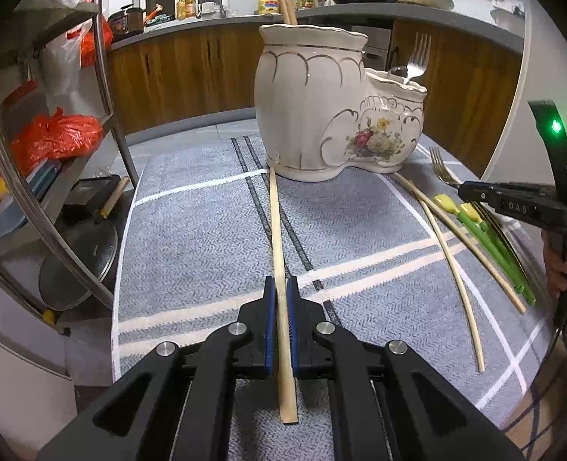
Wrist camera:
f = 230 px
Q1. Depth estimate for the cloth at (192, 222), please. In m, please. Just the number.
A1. 0.162

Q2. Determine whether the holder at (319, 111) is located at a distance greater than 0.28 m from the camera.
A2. No

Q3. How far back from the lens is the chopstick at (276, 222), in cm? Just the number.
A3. 16.0

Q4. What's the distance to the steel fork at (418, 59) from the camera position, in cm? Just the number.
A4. 17.3

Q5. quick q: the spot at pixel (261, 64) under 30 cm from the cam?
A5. Yes

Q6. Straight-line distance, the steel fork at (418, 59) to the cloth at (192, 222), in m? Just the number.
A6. 0.292

